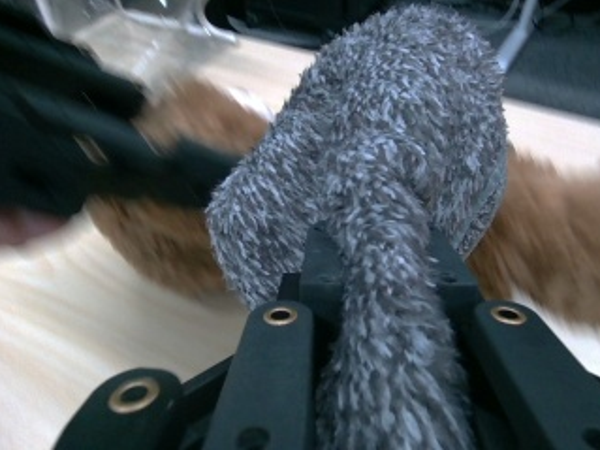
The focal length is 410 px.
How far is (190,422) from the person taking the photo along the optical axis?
65 millimetres

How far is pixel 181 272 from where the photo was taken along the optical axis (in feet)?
0.83

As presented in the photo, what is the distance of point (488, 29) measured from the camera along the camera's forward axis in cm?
174.5

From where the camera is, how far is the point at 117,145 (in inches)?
5.97

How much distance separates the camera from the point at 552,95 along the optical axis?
1.45 metres

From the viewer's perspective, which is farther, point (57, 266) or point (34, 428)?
point (57, 266)

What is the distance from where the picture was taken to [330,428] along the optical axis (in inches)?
2.48

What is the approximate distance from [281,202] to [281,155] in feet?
0.04

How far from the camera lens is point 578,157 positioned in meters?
0.35

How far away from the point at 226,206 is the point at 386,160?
0.04 meters

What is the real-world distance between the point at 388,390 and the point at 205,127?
187 millimetres

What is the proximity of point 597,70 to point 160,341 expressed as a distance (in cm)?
190.5

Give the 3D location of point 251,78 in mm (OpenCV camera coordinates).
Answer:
(-55, -167, 471)

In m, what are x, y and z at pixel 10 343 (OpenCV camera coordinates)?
(-0.188, 0.077, 0.282)

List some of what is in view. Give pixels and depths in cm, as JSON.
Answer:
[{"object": "grey plush toy", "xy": [378, 168], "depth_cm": 8.6}]

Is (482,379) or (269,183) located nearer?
(482,379)

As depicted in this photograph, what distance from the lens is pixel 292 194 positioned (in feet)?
0.32

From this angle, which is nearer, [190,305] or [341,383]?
[341,383]
